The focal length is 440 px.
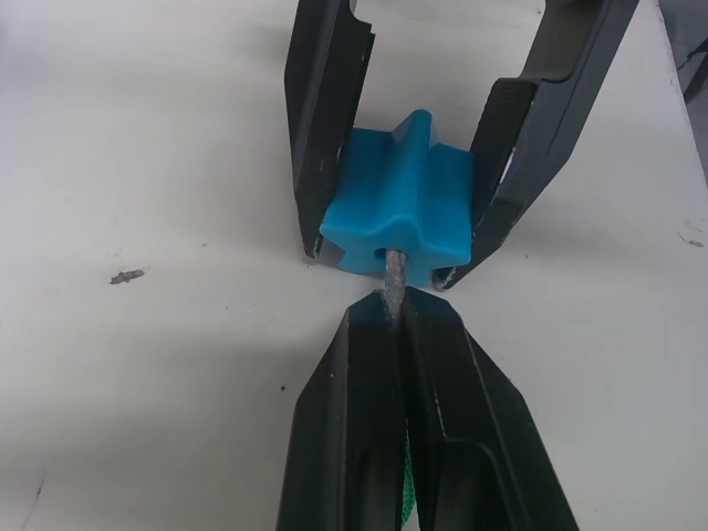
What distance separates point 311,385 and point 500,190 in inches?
2.05

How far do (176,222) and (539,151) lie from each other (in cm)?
8.3

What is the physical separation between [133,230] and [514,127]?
0.294 ft

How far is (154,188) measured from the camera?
111 millimetres

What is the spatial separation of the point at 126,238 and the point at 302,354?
0.169 feet

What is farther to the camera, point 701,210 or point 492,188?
point 701,210

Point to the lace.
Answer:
(392, 290)

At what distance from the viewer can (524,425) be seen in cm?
6.1

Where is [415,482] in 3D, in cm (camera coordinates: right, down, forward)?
(0.9, 3.3, 6.5)

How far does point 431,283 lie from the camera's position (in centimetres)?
10.7

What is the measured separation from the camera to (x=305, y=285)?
0.345 ft

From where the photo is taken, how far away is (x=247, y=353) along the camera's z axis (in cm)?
9.6

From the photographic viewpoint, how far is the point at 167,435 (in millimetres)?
87

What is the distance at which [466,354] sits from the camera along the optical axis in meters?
0.069

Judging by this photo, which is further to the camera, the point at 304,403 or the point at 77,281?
the point at 77,281

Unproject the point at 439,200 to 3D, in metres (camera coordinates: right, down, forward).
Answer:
(0.018, -0.014, 0.092)

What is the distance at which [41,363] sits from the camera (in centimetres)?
9.1

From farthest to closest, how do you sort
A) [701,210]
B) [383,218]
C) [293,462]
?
[701,210] > [383,218] > [293,462]
